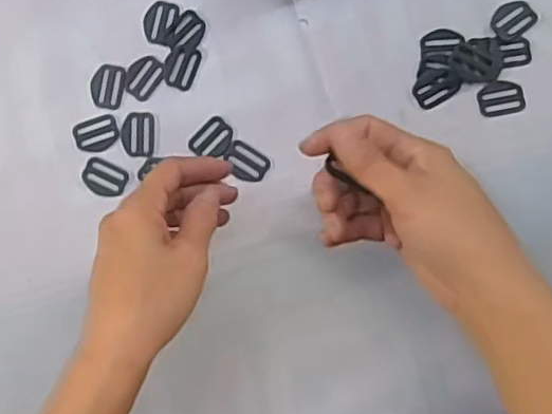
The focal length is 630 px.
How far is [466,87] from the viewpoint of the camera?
1.544 feet

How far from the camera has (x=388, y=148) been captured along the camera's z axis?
1.161ft

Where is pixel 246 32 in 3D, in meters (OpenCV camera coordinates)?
(-0.022, -0.130, 0.453)

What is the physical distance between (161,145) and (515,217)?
260 mm

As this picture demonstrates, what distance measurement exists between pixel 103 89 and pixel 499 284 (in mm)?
286

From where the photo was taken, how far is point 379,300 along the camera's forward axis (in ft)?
1.550

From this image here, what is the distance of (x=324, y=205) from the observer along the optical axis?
1.149ft

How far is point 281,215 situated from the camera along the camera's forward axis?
1.534 feet

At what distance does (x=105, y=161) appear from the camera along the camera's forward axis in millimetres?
449

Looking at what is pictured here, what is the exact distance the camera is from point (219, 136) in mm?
455

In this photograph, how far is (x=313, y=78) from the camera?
1.511ft

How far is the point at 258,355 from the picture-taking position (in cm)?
47.5

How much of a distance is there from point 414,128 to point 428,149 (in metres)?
0.130

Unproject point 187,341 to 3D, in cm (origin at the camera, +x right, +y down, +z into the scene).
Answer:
(-6.4, 9.1, 46.3)

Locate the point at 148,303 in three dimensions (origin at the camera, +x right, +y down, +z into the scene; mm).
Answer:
(-63, 45, 311)
